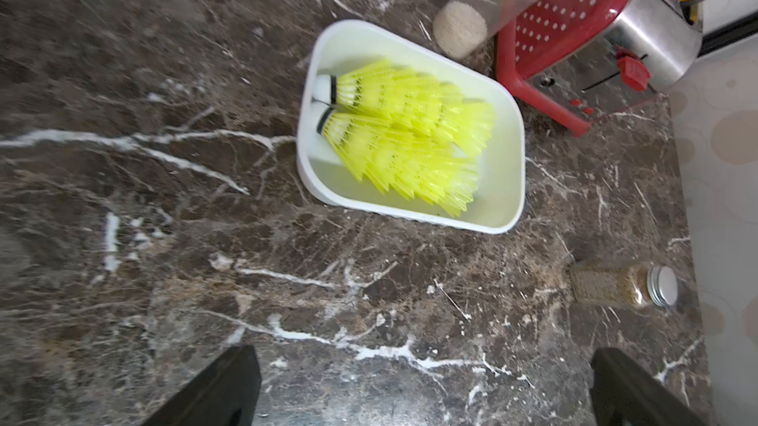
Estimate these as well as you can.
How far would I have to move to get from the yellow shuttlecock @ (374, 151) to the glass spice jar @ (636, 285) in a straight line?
35.1cm
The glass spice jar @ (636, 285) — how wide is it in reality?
5.1cm
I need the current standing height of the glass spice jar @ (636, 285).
11.5cm
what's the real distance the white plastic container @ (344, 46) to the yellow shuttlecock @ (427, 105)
9.6cm
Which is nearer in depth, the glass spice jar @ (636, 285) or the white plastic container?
the white plastic container
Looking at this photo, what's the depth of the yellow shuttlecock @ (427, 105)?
35.4cm
